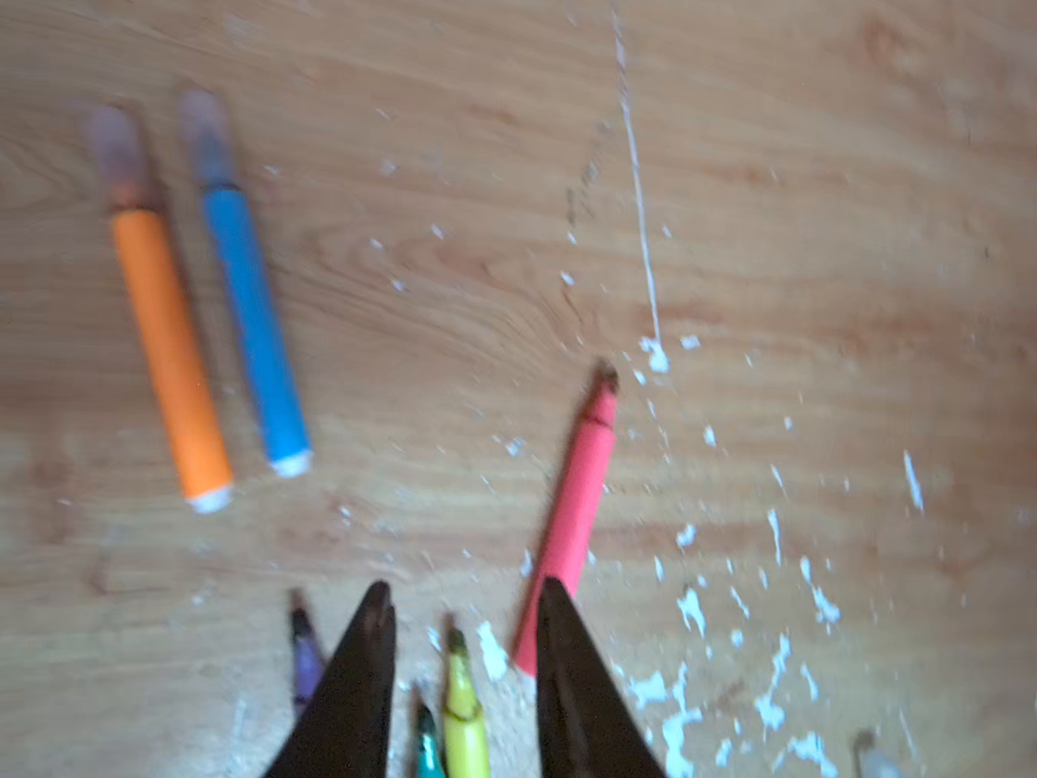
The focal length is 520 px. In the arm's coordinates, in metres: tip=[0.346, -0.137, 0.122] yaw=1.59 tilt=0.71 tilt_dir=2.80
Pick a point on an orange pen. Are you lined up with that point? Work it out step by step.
Orange pen: at (137, 223)
Where the gripper would land if lowered straight down: (363, 512)
Offset right in the image ≈ -0.082 m
Offset up in the image ≈ 0.096 m
Image right, in the arm's axes = (cos(yaw), sin(yaw)) = (cos(1.59), sin(1.59)) = (-0.019, 1.000)
Image up, in the arm's axes = (-sin(yaw), cos(yaw)) = (-1.000, -0.019)
Move = offset right * image right + offset up * image up = -0.082 * (-0.019, 1.000) + 0.096 * (-1.000, -0.019) = (-0.094, -0.084) m
Goal = tip + move = (0.346, -0.137) + (-0.094, -0.084) = (0.252, -0.221) m
Length of the move = sqrt((-0.094)^2 + (-0.084)^2) = 0.126 m
Lined up (within 0.02 m)? 0.126 >= 0.02, so no
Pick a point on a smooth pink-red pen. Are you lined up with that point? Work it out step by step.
Smooth pink-red pen: at (568, 536)
Where the gripper would land if lowered straight down: (363, 512)
Offset right in the image ≈ 0.081 m
Offset up in the image ≈ -0.011 m
Image right, in the arm's axes = (cos(yaw), sin(yaw)) = (cos(1.59), sin(1.59)) = (-0.019, 1.000)
Image up, in the arm's axes = (-sin(yaw), cos(yaw)) = (-1.000, -0.019)
Move = offset right * image right + offset up * image up = 0.081 * (-0.019, 1.000) + (-0.011) * (-1.000, -0.019) = (0.009, 0.081) m
Goal = tip + move = (0.346, -0.137) + (0.009, 0.081) = (0.355, -0.056) m
Length of the move = sqrt(0.009^2 + 0.081^2) = 0.081 m
Lined up (within 0.02 m)? 0.081 >= 0.02, so no
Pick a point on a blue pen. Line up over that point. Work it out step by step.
Blue pen: at (204, 117)
Where the gripper would land if lowered straight down: (363, 512)
Offset right in the image ≈ -0.065 m
Offset up in the image ≈ 0.138 m
Image right, in the arm's axes = (cos(yaw), sin(yaw)) = (cos(1.59), sin(1.59)) = (-0.019, 1.000)
Image up, in the arm's axes = (-sin(yaw), cos(yaw)) = (-1.000, -0.019)
Move = offset right * image right + offset up * image up = -0.065 * (-0.019, 1.000) + 0.138 * (-1.000, -0.019) = (-0.137, -0.068) m
Goal = tip + move = (0.346, -0.137) + (-0.137, -0.068) = (0.209, -0.205) m
Length of the move = sqrt((-0.137)^2 + (-0.068)^2) = 0.153 m
Lined up before moving (within 0.02 m)? 0.153 >= 0.02, so no
